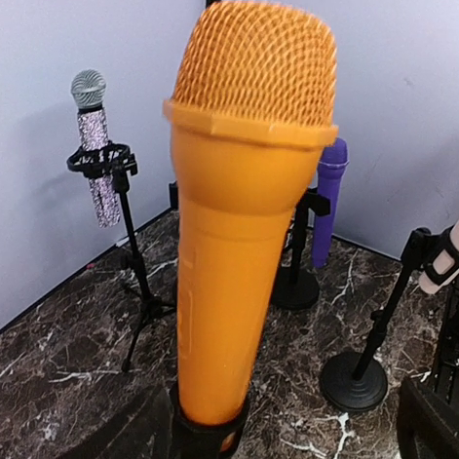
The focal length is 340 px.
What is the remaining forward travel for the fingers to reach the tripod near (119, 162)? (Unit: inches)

About 13.1 in

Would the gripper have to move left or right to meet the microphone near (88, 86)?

Left

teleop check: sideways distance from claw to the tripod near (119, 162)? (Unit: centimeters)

20.8 cm left

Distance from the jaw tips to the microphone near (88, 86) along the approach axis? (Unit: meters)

About 0.341 m

